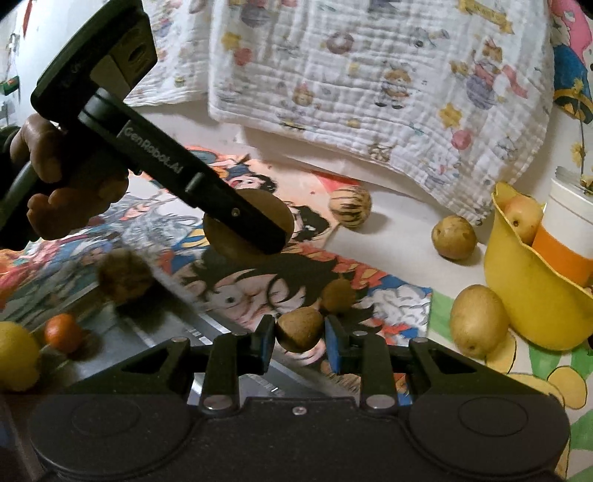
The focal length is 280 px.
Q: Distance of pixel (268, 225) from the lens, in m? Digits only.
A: 0.158
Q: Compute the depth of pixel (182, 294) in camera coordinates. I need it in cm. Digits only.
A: 21.4
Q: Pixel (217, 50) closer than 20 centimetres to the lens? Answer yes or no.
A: no
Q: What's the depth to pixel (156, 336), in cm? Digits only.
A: 19.1
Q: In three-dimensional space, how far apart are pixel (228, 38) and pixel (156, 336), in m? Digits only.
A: 0.369
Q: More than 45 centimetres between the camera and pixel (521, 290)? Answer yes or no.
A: no
